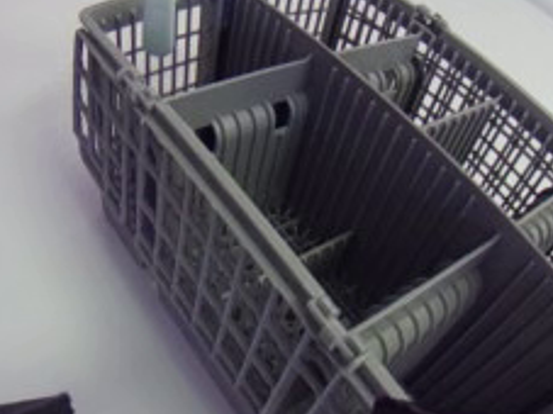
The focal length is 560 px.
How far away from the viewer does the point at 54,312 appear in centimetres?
24.3

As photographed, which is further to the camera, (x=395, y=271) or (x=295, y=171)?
(x=295, y=171)

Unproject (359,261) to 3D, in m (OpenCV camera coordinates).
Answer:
(0.035, 0.023, 0.232)

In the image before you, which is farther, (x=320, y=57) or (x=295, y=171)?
(x=295, y=171)

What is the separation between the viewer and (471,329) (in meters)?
0.179

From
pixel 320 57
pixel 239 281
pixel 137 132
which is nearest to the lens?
pixel 239 281

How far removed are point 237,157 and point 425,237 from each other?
0.264 feet

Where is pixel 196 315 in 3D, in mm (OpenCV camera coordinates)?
(-29, 39, 197)

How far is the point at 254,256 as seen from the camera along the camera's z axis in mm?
149

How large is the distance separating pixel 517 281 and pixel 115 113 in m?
0.154

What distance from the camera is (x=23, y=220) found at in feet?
0.898

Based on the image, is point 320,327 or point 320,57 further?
point 320,57

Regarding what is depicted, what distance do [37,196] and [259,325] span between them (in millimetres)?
188

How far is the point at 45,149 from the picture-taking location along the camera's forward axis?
1.015 ft

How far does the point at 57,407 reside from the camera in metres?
0.092

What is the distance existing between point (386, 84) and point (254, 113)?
2.76 inches

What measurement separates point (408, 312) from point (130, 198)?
0.121 meters

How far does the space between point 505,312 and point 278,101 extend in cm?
12.0

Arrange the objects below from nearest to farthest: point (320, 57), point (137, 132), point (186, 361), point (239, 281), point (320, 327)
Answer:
point (320, 327) < point (239, 281) < point (137, 132) < point (320, 57) < point (186, 361)

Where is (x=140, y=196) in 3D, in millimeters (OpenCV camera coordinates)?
(-52, -5, 207)

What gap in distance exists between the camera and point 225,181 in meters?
0.160

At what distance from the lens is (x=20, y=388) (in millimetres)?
215

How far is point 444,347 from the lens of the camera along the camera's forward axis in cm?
18.5
